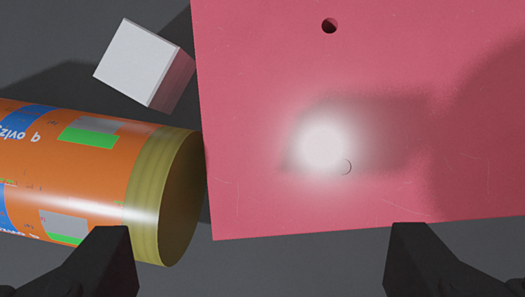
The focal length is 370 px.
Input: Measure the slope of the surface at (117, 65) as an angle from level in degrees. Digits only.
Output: 0
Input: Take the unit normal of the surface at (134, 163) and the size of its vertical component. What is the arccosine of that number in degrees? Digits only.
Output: 24
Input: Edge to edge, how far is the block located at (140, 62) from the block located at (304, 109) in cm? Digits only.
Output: 1.1
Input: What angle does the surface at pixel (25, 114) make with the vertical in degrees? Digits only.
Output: 36
